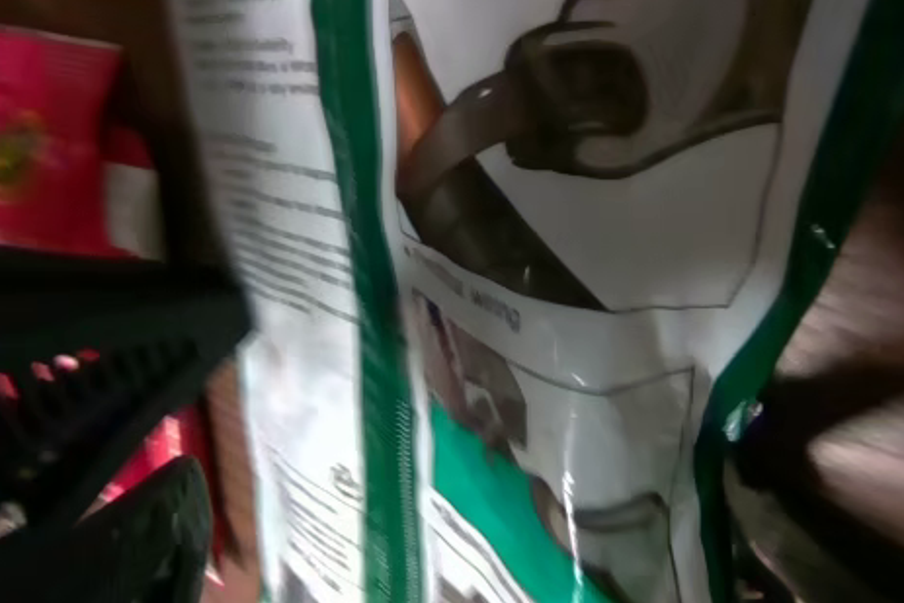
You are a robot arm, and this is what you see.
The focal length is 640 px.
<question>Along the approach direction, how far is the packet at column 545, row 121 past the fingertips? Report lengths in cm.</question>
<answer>1.6</answer>
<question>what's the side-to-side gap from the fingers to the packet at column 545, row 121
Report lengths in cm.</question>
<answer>right 1.5</answer>
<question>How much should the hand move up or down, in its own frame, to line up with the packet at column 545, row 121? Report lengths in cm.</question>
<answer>up 5.3</answer>
